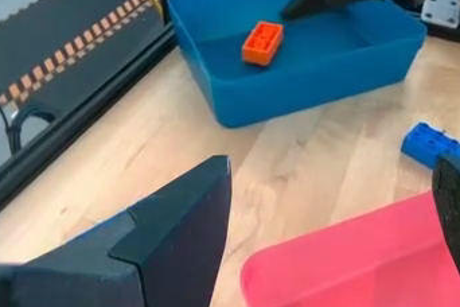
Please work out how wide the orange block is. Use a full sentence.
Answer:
From the image, the width of the orange block is estimated at 41 millimetres.
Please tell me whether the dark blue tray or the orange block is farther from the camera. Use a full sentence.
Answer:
As for the dark blue tray and the orange block, the farther away is the orange block.
